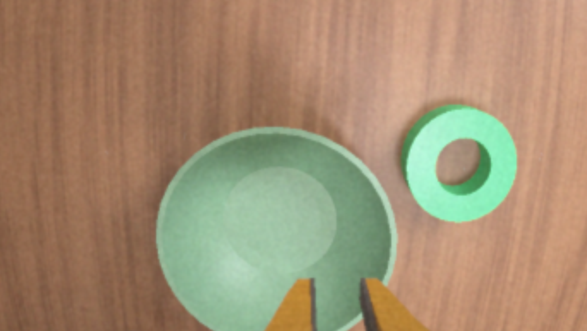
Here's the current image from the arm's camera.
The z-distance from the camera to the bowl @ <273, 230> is 11.0 in.
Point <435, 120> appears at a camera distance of 9.6 in.
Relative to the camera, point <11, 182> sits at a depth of 11.1 in.
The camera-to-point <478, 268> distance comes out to 11.2 in.
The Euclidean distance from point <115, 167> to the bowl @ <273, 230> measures 4.0 in.
